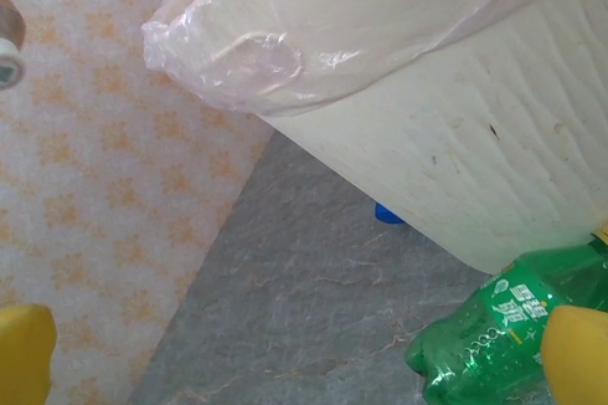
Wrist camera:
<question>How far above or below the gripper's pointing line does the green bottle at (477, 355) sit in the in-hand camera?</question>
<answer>down: 6.5 inches</answer>
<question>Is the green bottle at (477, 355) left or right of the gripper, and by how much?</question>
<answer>right: 4.2 inches</answer>
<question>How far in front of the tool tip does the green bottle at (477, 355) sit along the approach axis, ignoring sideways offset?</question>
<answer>~5.3 inches</answer>
